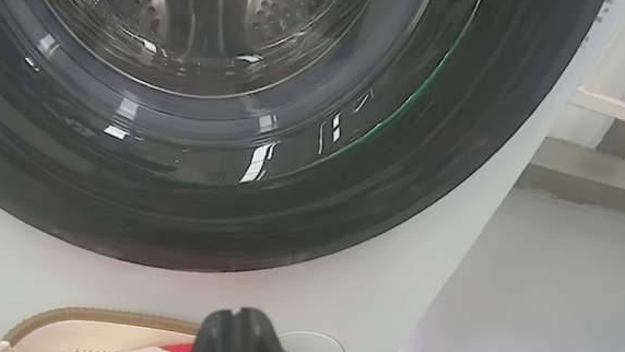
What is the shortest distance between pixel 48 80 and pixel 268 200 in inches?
7.13

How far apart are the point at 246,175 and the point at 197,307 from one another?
0.164m

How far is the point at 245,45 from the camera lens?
39.8cm

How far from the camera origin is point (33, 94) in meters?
0.348

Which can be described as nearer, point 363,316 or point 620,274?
point 363,316

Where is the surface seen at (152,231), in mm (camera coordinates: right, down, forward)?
(-123, 43, 396)

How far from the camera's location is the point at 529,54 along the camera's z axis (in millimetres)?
365

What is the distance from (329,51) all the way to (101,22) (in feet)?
0.546

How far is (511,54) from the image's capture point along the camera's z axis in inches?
14.42

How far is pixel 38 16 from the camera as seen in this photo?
1.170 feet

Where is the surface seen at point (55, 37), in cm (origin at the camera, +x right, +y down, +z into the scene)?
(-18.2, -9.9, 36.5)

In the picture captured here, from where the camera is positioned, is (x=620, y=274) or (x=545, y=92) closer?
(x=545, y=92)

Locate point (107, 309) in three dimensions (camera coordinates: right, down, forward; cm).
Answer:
(-19.3, 12.7, 47.3)

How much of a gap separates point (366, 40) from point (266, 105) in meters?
0.086

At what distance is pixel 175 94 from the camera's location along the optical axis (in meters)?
0.404

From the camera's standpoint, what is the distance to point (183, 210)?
0.395 m

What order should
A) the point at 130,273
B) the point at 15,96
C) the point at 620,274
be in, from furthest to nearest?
the point at 620,274 > the point at 130,273 > the point at 15,96

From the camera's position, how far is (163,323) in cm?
46.9

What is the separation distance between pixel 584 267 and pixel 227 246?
3.151 feet

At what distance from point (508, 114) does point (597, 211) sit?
1.180 m

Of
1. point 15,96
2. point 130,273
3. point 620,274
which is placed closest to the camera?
point 15,96

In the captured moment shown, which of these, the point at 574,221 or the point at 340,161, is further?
the point at 574,221

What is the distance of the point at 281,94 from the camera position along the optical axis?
1.359 feet
